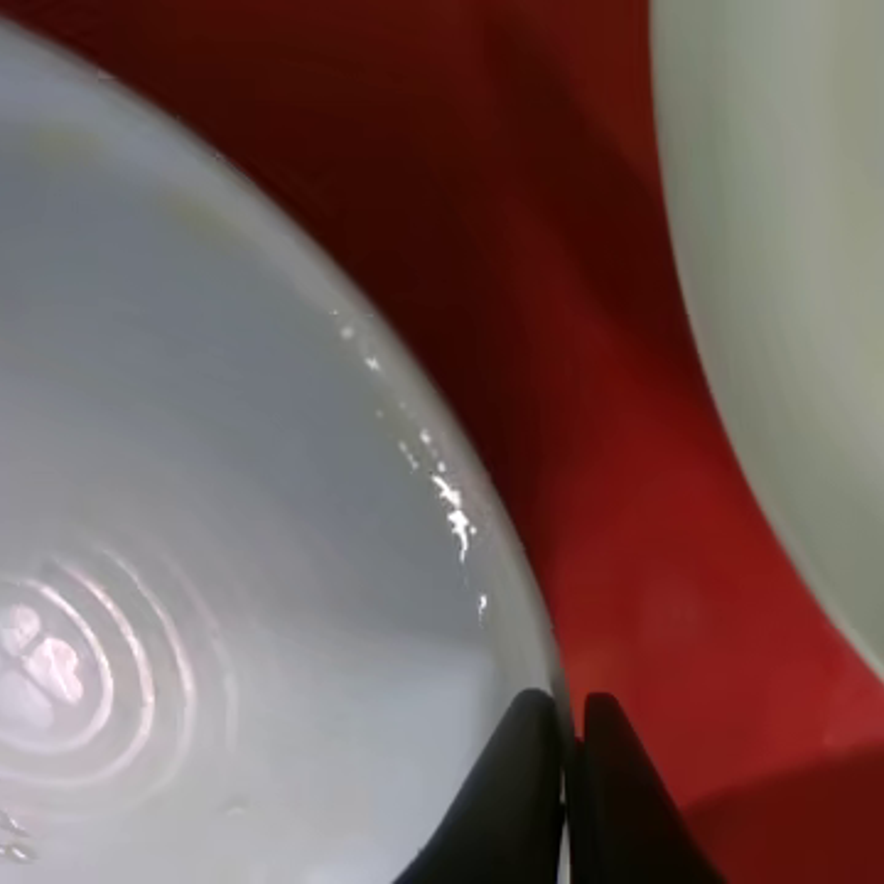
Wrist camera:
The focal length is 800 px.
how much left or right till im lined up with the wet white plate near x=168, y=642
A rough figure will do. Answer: left by 6 cm
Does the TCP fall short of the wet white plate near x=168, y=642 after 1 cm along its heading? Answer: yes
